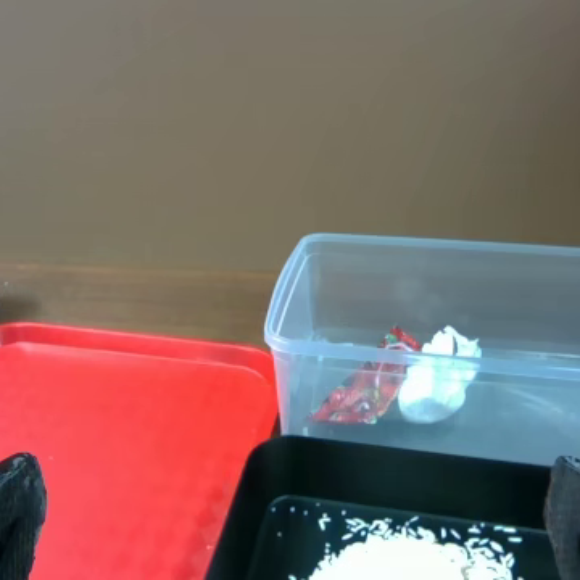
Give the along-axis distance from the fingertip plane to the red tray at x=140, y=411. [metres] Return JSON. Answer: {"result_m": 0.250}
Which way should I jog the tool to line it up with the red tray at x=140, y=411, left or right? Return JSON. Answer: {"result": "left"}
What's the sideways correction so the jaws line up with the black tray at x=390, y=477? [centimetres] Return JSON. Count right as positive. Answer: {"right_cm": 5.6}
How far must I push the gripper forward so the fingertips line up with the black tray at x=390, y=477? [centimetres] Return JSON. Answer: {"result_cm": 16.4}
